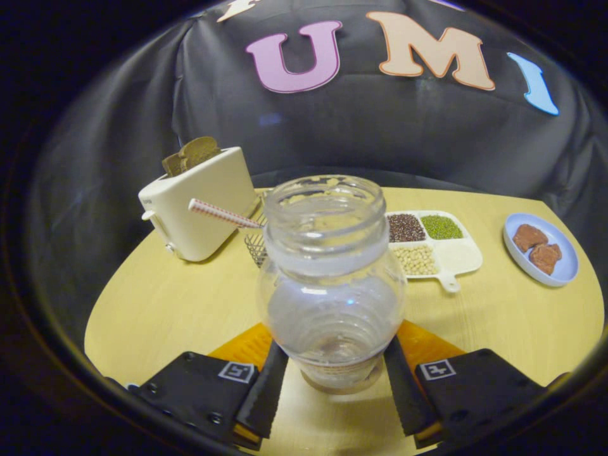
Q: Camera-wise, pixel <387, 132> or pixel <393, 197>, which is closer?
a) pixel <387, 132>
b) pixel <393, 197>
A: b) pixel <393, 197>
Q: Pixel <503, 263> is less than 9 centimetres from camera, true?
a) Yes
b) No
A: b) No
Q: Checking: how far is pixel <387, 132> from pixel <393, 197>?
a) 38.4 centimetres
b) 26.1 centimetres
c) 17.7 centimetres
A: b) 26.1 centimetres
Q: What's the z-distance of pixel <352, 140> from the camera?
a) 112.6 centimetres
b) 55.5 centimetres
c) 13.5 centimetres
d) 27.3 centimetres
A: b) 55.5 centimetres
